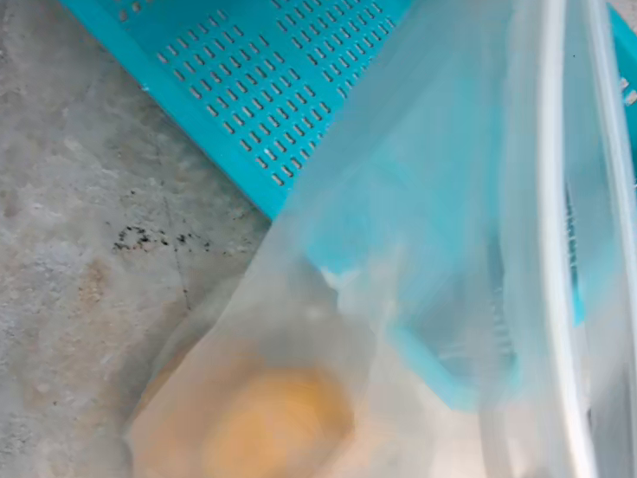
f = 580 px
Can you see whether the surface at (139,471) or the surface at (176,149) is farther from the camera?
the surface at (176,149)

Can you see whether the surface at (271,13) or the surface at (119,285) is farther from the camera?
the surface at (271,13)

Report the depth value at the surface at (99,49). [mm] No need to be exact.
443 mm

Where along the depth axis is the surface at (22,191), counting from the camera? [mm] No need to be exact.
401 mm

Please give distance of the surface at (139,471) from the surface at (119,285). [mm] No need to be exact.
109 mm

Give the 3D distance separating the surface at (99,49) and the surface at (271,13). [mm] No need to be exact.
120 mm

